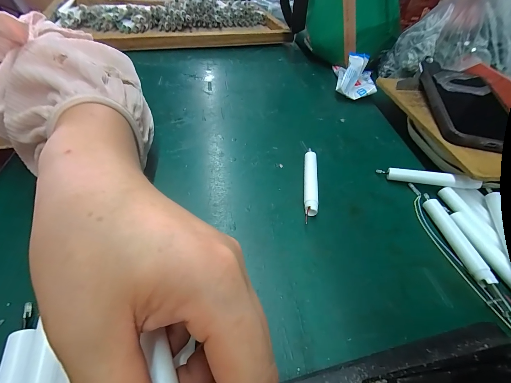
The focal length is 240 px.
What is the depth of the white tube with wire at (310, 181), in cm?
23.7
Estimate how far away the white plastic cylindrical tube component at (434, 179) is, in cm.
24.2
